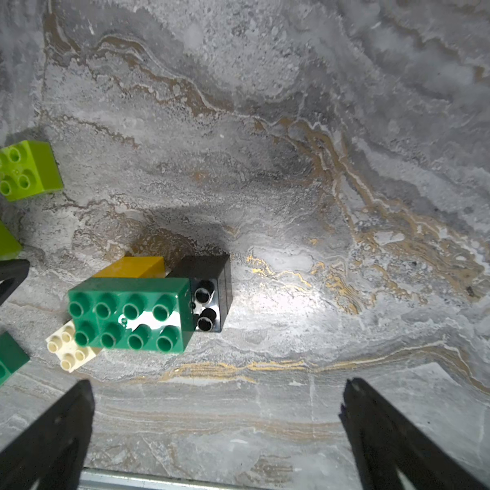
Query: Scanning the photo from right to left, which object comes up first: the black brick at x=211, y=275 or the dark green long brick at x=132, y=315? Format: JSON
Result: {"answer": "the black brick"}
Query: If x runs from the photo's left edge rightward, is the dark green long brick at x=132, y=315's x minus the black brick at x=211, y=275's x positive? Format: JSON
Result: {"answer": "no"}
